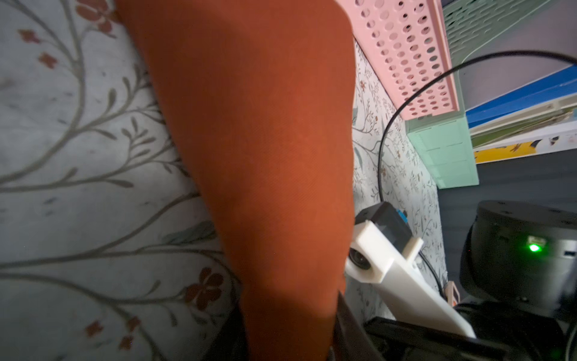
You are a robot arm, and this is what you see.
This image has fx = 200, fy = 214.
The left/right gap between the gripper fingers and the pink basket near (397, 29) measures 128 millimetres right.
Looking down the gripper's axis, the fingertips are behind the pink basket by 222 millimetres.
